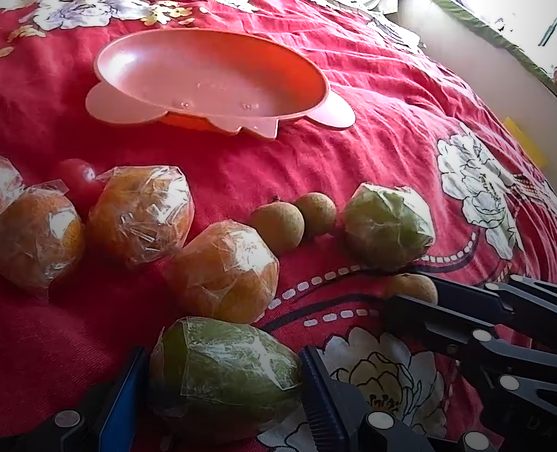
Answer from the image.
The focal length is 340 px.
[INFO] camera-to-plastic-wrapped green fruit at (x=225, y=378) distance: 9 centimetres
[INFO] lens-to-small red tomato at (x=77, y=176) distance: 13 centimetres
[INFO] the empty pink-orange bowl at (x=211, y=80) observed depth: 23 centimetres
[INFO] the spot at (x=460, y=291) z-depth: 15 centimetres
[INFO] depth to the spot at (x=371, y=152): 23 centimetres
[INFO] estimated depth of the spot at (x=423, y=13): 154 centimetres
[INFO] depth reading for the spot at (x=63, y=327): 10 centimetres
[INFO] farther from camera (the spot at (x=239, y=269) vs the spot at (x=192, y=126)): the spot at (x=192, y=126)
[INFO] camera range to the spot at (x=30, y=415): 7 centimetres
